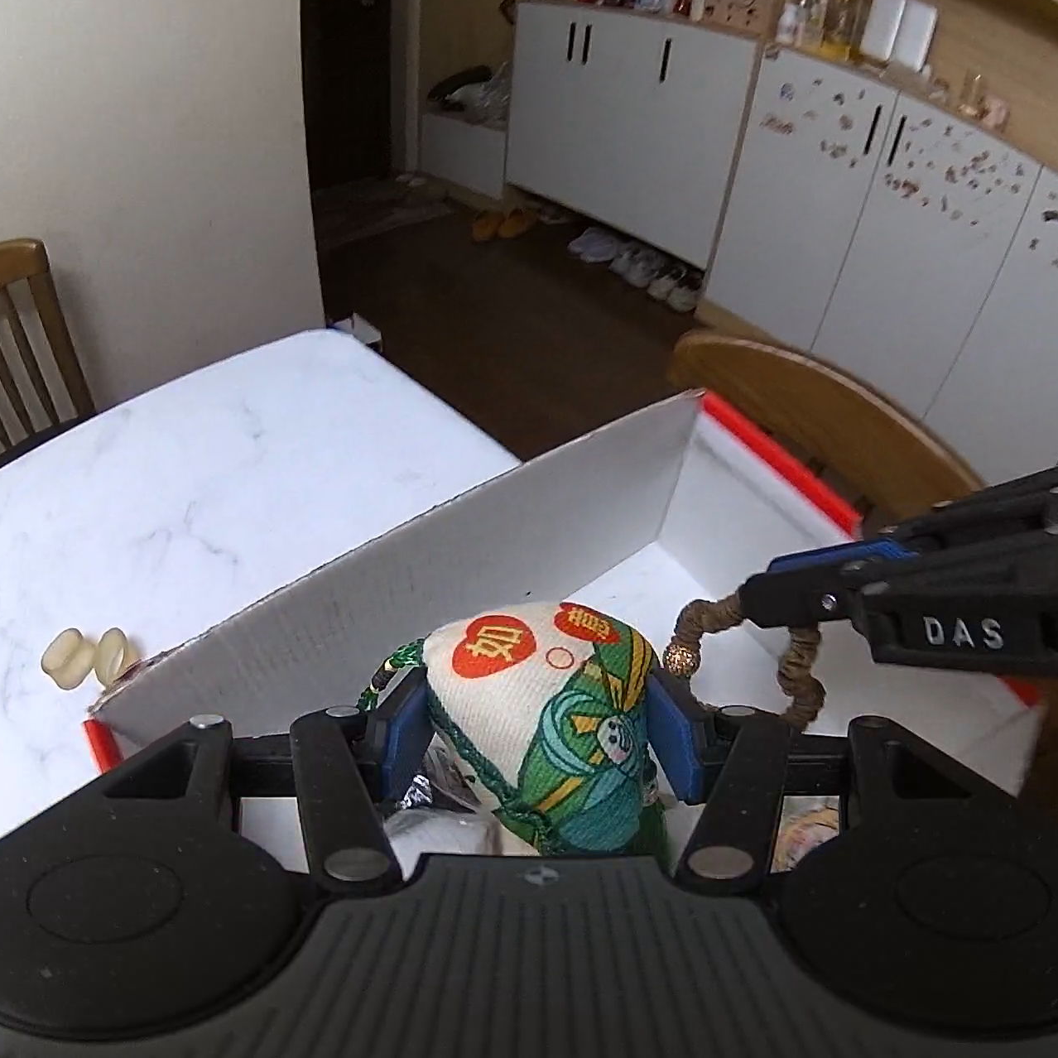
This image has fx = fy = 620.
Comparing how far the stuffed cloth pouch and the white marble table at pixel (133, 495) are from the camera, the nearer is the stuffed cloth pouch.
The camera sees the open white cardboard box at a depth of 0.24 m.
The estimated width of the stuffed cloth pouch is 0.05 m.
